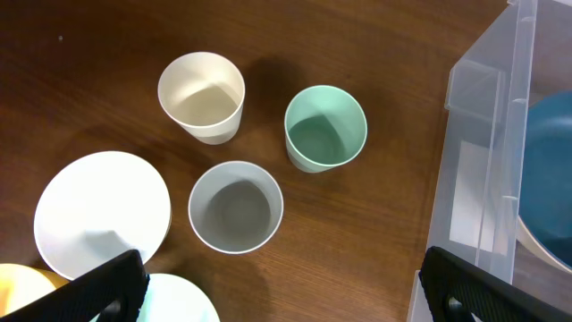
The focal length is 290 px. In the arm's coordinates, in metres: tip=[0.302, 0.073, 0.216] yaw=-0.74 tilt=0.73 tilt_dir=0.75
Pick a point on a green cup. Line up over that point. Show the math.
Green cup: at (324, 120)
Where the gripper would land: (270, 249)
Error right in the picture ≈ 0.059 m
Error up in the picture ≈ 0.142 m
Picture right, in the arm's axes = (cos(yaw), sin(yaw)) = (cos(-0.74), sin(-0.74)) = (0.738, -0.674)
Picture up, in the arm's axes = (-sin(yaw), cos(yaw)) = (0.674, 0.738)
Move = error right × picture right + error up × picture up = 0.059 × (0.738, -0.674) + 0.142 × (0.674, 0.738) = (0.139, 0.065) m
New position = tip + move = (0.302, 0.073) + (0.139, 0.065) = (0.441, 0.138) m
Distance to move = √(0.139² + 0.065²) = 0.153 m
Already lined up (within 0.02 m)? 0.153 ≥ 0.02, so no
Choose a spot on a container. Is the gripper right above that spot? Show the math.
Container: at (513, 70)
Where the gripper would land: (270, 249)
Error right in the picture ≈ 0.196 m
Error up in the picture ≈ 0.145 m
Picture right, in the arm's axes = (cos(yaw), sin(yaw)) = (cos(-0.74), sin(-0.74)) = (0.738, -0.674)
Picture up, in the arm's axes = (-sin(yaw), cos(yaw)) = (0.674, 0.738)
Move = error right × picture right + error up × picture up = 0.196 × (0.738, -0.674) + 0.145 × (0.674, 0.738) = (0.242, -0.025) m
New position = tip + move = (0.302, 0.073) + (0.242, -0.025) = (0.544, 0.048) m
Distance to move = √(0.242² + (-0.025)²) = 0.243 m
Lined up (within 0.02 m)? 0.243 ≥ 0.02, so no
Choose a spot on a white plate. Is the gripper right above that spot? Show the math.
White plate: at (102, 217)
Where the gripper would land: (270, 249)
Error right in the picture ≈ -0.180 m
Error up in the picture ≈ 0.031 m
Picture right, in the arm's axes = (cos(yaw), sin(yaw)) = (cos(-0.74), sin(-0.74)) = (0.738, -0.674)
Picture up, in the arm's axes = (-sin(yaw), cos(yaw)) = (0.674, 0.738)
Move = error right × picture right + error up × picture up = -0.180 × (0.738, -0.674) + 0.031 × (0.674, 0.738) = (-0.112, 0.144) m
New position = tip + move = (0.302, 0.073) + (-0.112, 0.144) = (0.190, 0.217) m
Distance to move = √((-0.112)² + 0.144²) = 0.182 m
Lined up (within 0.02 m)? 0.182 ≥ 0.02, so no
